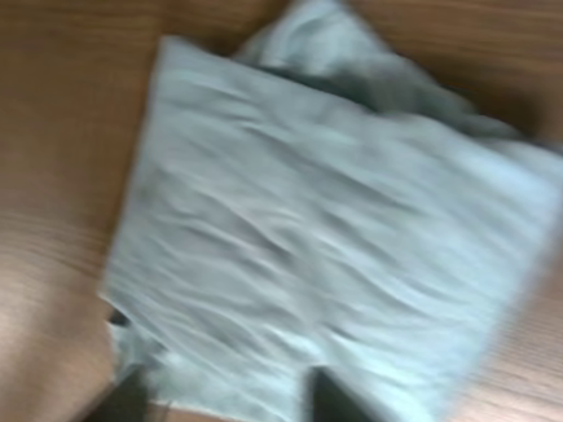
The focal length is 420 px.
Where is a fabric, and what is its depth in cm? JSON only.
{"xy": [347, 218], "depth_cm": 20.0}
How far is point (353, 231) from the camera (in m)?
0.199
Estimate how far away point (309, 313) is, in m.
0.214
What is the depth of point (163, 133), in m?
0.235
